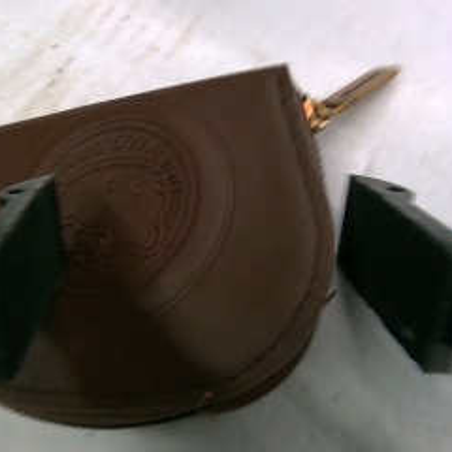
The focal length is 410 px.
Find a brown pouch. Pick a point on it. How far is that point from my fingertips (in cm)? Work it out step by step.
Where the fingertips would meet: at (199, 249), depth ≈ 11.2 cm
Brown pouch: at (174, 334), depth ≈ 8.8 cm
Ahead = object depth - fingertip depth = 8.8 - 11.2 = -2.4 cm
Right of the fingertips ≈ -0.7 cm
Down from the fingertips ≈ 1.7 cm
Straight-line distance = √(ahead² + right² + down²) = √((-2.4)² + (-0.7)² + 1.7²) = 3.0 cm
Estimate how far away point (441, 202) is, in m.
0.10
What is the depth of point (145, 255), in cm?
9.6
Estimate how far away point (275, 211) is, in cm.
9.1
